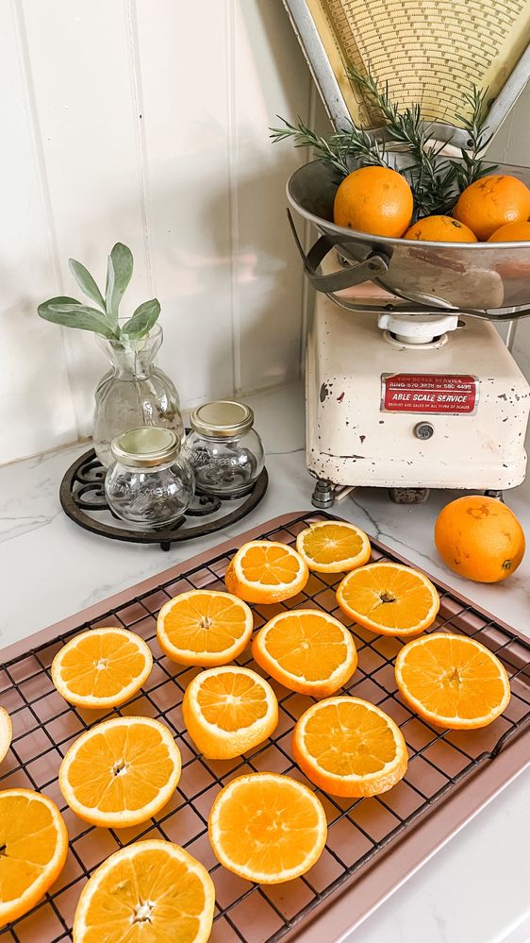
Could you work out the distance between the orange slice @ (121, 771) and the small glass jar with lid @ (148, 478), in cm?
Just about 27.6 cm.
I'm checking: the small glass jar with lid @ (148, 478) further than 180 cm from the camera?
no
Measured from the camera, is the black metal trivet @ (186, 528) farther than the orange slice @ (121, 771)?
yes
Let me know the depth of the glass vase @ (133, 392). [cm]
Estimated at 101.4 cm.
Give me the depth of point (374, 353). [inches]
That's 37.4 in.
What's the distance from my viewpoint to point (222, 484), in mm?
It's about 1013 mm away.
